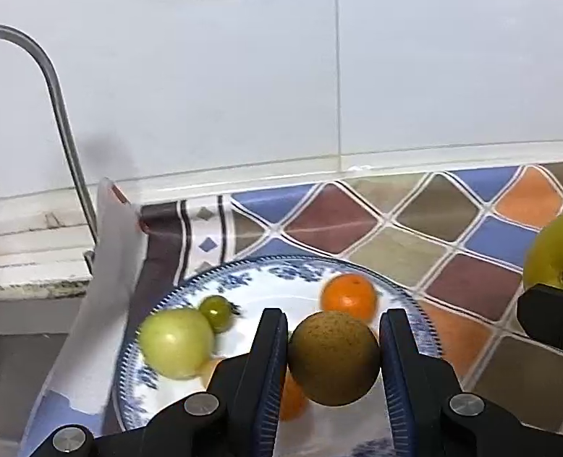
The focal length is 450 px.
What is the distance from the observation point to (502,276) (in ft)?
1.137

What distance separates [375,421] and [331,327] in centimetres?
16.4

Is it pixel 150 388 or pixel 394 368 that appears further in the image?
pixel 150 388

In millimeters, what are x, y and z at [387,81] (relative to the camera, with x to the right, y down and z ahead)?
(98, -138, 393)

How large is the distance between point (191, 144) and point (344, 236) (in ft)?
0.559

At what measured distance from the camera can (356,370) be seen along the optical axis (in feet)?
0.358

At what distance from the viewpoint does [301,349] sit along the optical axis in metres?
0.114

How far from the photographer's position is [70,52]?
0.354 metres

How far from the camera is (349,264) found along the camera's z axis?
36.4cm

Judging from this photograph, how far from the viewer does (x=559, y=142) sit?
43.8cm

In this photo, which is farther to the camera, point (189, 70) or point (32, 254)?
point (32, 254)

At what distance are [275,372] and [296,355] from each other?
17 millimetres

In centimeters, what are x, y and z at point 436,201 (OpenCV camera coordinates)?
(15.4, -2.6, 42.3)

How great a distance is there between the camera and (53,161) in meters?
0.410

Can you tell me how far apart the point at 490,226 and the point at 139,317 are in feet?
1.111

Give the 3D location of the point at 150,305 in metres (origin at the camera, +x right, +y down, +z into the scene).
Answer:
(-0.108, 0.063, 0.351)

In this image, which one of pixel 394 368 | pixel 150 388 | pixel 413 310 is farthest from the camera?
pixel 413 310

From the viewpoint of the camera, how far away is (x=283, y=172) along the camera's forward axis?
0.437 metres

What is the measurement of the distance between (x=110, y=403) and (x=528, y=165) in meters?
0.449

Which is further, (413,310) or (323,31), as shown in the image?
(323,31)

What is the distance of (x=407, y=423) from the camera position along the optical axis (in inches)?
2.95

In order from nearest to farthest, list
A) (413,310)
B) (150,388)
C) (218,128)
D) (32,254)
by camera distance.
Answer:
(150,388) < (413,310) < (218,128) < (32,254)

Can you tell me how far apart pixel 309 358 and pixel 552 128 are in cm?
46.0
